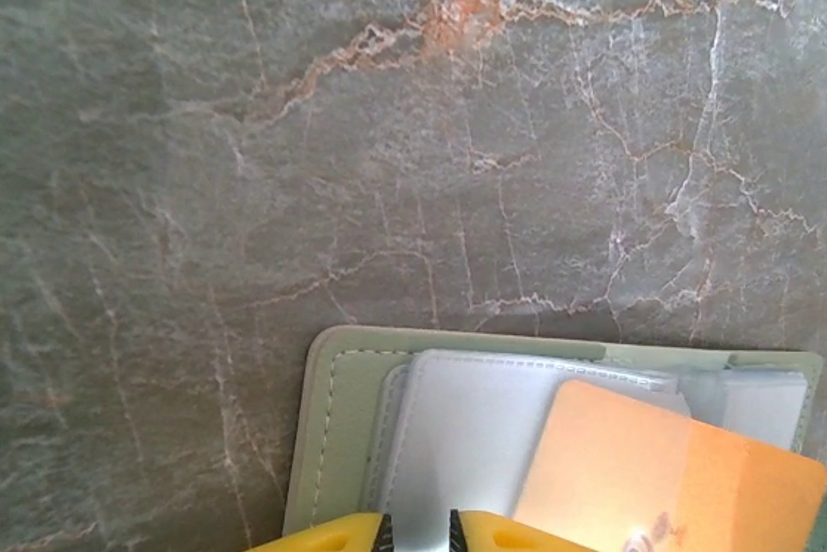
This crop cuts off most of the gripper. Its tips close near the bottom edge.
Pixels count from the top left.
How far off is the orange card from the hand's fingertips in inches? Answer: approx. 2.3 in
